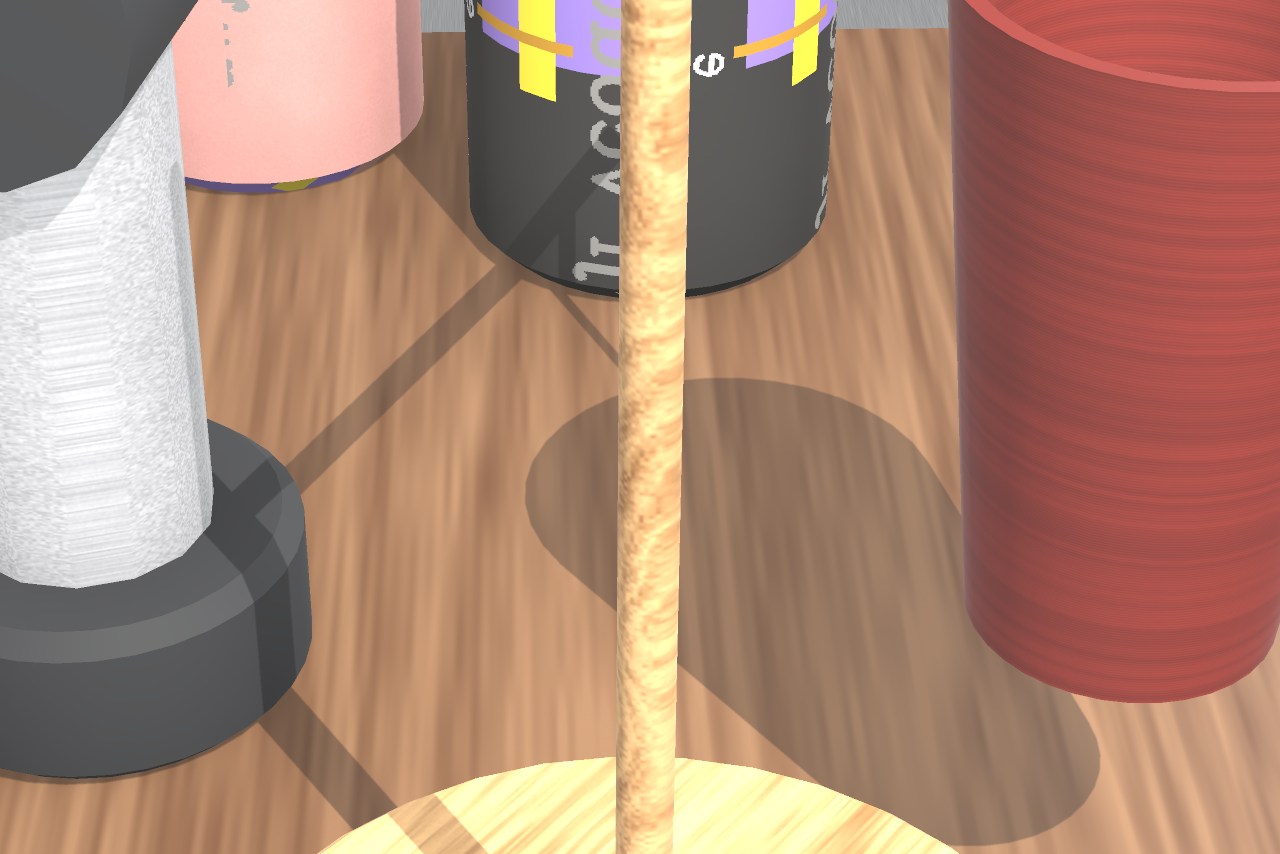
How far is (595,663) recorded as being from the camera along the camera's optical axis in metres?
0.559

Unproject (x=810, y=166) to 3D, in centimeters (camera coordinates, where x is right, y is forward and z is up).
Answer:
(4.0, 66.9, 6.1)

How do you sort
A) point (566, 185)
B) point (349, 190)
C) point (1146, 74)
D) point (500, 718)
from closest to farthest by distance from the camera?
point (1146, 74) < point (500, 718) < point (566, 185) < point (349, 190)

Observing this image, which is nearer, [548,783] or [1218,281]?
[1218,281]

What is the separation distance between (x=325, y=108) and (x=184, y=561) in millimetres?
198

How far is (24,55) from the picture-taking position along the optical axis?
0.446 meters

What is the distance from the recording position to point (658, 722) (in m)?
0.410

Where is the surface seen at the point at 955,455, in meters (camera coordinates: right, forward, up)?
(0.069, 0.619, -0.006)

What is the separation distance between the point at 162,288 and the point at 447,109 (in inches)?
10.19

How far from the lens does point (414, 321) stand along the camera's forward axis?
2.173 feet

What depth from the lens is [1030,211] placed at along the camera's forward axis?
401 millimetres

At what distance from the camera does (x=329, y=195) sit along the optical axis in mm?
710

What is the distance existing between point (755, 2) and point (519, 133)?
64mm

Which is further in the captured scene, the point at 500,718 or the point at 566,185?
the point at 566,185

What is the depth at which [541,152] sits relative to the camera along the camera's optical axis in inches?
25.62

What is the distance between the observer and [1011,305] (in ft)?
1.360

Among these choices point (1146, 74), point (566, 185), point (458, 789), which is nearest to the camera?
point (1146, 74)

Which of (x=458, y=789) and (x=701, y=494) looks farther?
(x=701, y=494)

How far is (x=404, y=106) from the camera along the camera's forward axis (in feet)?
2.354

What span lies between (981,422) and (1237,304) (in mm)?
52

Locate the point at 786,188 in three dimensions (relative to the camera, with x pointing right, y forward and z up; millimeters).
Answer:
(34, 663, 56)

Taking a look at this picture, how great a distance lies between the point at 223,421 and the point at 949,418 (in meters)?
0.161

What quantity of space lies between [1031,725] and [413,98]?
0.263 meters
